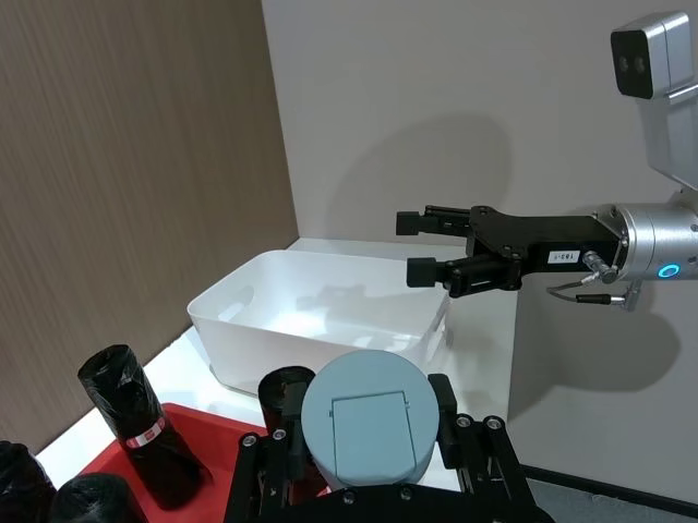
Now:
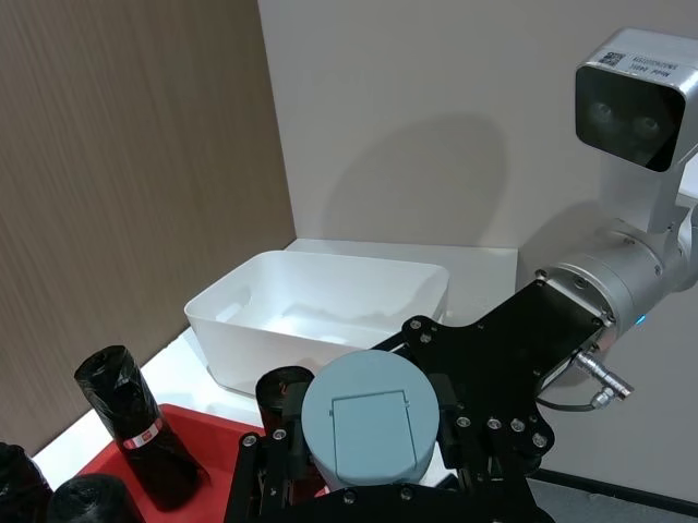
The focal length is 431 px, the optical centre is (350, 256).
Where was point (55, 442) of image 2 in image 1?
[58, 441]
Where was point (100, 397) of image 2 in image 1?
[104, 396]
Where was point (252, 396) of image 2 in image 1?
[255, 395]
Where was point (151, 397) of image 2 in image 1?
[153, 396]
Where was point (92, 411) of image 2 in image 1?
[95, 410]
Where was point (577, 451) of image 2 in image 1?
[579, 452]
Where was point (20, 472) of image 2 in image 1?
[23, 470]
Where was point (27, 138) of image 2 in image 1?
[31, 137]
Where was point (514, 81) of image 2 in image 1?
[518, 80]
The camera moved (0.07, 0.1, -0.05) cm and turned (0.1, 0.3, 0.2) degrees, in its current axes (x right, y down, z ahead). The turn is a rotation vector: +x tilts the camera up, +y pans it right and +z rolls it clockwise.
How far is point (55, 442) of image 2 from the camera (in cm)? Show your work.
Same point in image 1: (58, 441)
Lens distortion: small
Without the rotation = (58, 441) rotated by (-0.1, -0.3, -0.2) degrees = (55, 444)
Shift in y = 444 - 442 = 2 px, too small to triangulate
Depth by eye ≈ 50.2 cm
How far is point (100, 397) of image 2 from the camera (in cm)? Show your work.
Same point in image 1: (104, 396)
Lens distortion: small
Without the rotation = (104, 396) rotated by (-0.1, -0.3, -0.2) degrees = (101, 398)
Shift in x = 101 - 100 = 1 px, too small to triangulate
Depth by eye ≈ 33.9 cm
